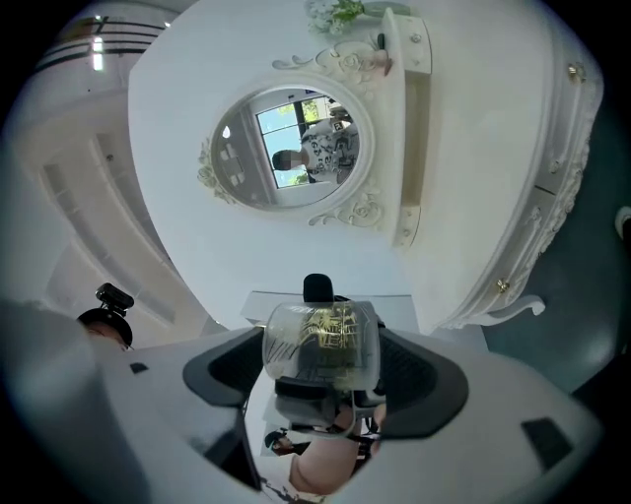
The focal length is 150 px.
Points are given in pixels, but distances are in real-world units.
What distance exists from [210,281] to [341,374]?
1744 mm

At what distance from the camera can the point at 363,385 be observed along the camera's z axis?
0.266 feet

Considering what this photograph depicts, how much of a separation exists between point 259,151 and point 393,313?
1.249 meters

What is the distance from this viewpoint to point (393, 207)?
43.2 centimetres

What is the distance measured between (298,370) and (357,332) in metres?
0.049

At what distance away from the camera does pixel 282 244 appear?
2.773 feet

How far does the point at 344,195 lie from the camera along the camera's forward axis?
21.12 inches

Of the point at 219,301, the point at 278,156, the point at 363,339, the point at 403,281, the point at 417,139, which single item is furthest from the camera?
the point at 219,301

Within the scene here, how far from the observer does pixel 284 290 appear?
1.233 m

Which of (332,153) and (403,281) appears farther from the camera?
(403,281)

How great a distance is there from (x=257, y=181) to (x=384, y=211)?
0.546 metres

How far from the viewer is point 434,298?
350mm

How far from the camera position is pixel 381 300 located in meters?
1.066

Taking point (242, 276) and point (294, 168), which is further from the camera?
point (242, 276)

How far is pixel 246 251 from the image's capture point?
940mm

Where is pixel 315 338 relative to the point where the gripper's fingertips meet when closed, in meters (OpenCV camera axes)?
(0.006, 0.005, -0.013)

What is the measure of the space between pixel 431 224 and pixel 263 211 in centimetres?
63.8

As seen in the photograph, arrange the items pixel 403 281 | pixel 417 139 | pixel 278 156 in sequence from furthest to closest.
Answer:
1. pixel 403 281
2. pixel 278 156
3. pixel 417 139

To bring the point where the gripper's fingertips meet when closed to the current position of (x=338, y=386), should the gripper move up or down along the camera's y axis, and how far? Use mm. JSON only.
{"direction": "down", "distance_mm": 40}

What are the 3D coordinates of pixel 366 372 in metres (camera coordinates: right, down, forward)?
(0.034, 0.081, 0.082)

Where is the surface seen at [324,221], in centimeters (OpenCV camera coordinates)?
(3.6, -13.2, 63.1)

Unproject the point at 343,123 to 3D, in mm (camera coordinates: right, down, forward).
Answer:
(89, -427, 397)

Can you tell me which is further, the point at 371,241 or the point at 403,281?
the point at 403,281

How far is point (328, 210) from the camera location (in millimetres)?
590

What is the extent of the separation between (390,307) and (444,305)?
0.800 meters

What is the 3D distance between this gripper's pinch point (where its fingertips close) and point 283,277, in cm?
101.6

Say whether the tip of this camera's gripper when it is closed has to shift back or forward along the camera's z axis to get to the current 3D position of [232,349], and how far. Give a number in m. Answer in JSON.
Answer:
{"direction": "back", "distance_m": 0.041}
